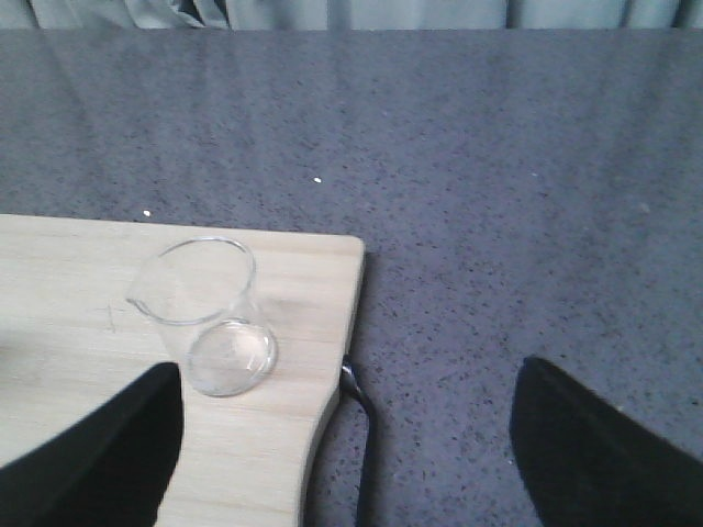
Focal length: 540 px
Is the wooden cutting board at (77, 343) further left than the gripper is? yes
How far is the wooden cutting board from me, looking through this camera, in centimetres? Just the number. 27.5
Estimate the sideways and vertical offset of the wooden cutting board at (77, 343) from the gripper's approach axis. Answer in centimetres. left by 14.0, then down by 6.9
